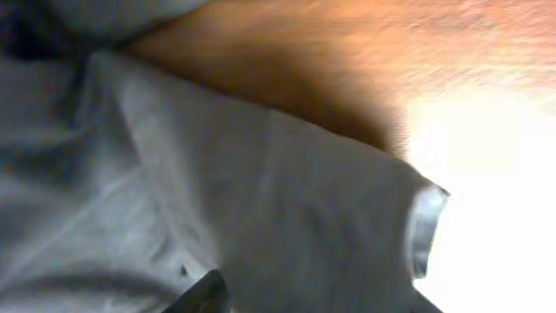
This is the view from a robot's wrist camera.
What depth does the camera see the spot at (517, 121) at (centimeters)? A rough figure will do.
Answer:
Around 13 centimeters.
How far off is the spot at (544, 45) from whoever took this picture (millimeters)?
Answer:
I'd estimate 118 millimeters.
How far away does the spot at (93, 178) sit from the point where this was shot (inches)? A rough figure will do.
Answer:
6 inches or so.
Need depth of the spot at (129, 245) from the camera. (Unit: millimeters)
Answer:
Depth: 150 millimeters.
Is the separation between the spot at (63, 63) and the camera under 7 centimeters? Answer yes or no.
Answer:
no
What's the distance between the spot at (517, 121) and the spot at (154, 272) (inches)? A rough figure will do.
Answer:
Best guess: 6 inches.
